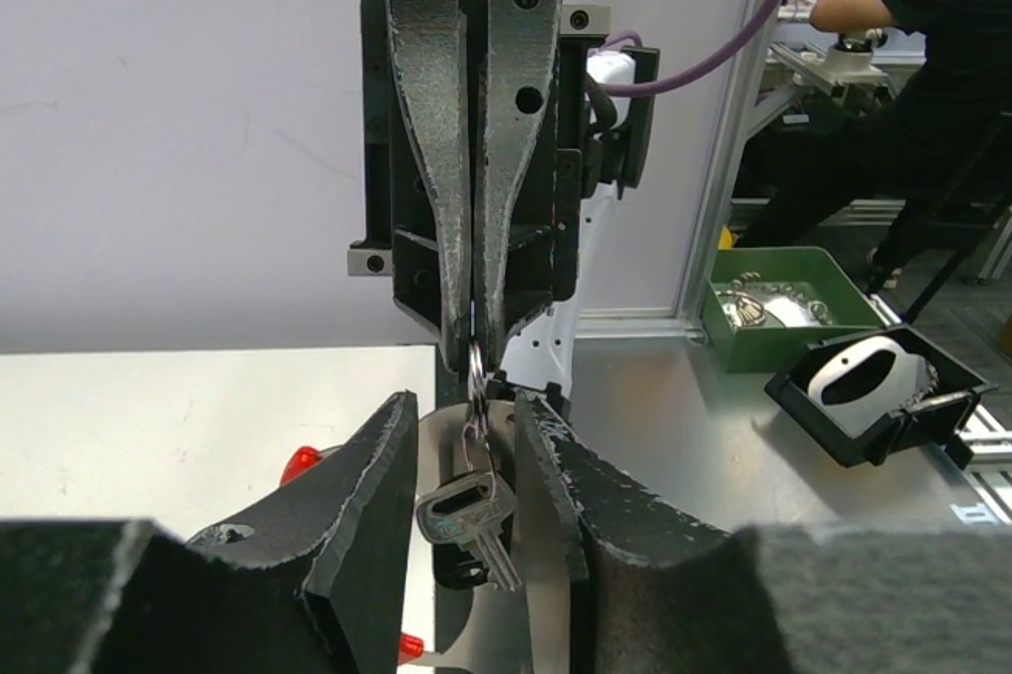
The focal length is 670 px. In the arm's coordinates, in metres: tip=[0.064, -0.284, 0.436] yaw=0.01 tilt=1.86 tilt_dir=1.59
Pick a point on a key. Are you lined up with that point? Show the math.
Key: pixel (465, 510)
Where the gripper would land, going straight down: (468, 504)
Error right in the image ≈ 0.000 m
Error up in the image ≈ 0.000 m
Image right, in the arm's axes = (cos(yaw), sin(yaw)) = (cos(0.01), sin(0.01)) = (1.000, 0.010)
Image up, in the arm's axes = (-sin(yaw), cos(yaw)) = (-0.010, 1.000)
Move = error right × image right + error up × image up = 0.000 × (1.000, 0.010) + 0.000 × (-0.010, 1.000) = (0.000, 0.000) m
Goal = tip + move = (0.064, -0.284) + (0.000, 0.000) = (0.064, -0.284) m
Distance to move = √(0.000² + 0.000²) = 0.000 m
Lined up (within 0.02 m)? 0.000 < 0.02, so yes
